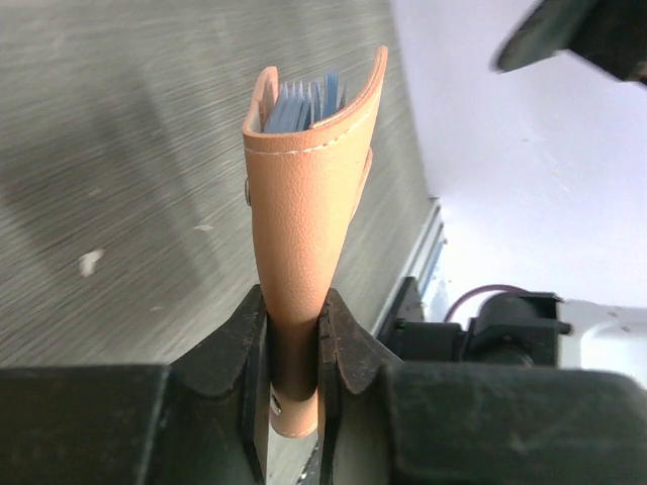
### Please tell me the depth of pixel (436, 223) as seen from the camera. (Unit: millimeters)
649

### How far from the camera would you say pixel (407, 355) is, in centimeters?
40.6

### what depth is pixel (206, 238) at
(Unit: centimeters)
21.7

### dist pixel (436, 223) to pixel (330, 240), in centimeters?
57.1

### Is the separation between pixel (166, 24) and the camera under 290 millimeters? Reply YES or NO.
YES.

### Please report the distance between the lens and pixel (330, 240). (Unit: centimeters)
10.3

